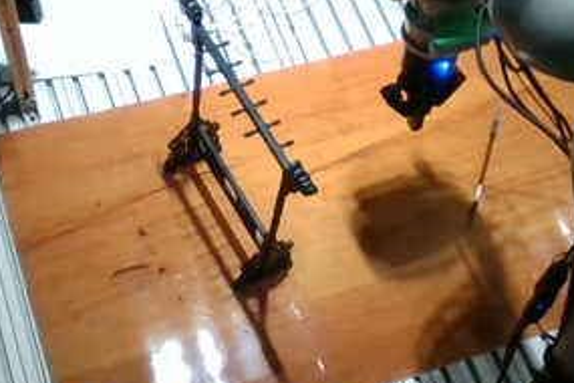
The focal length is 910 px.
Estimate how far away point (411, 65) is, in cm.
122.4
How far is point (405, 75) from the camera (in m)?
1.246
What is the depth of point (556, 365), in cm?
95.8
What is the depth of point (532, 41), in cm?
89.4
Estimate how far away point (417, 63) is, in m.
1.212
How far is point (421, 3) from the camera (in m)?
1.128
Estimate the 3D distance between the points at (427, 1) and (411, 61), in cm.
11.9
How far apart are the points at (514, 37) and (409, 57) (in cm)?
30.4
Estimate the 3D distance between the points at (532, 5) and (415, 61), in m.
0.334
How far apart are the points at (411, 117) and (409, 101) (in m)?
0.025
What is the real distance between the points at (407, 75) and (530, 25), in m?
0.359
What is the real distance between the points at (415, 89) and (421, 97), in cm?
1.7
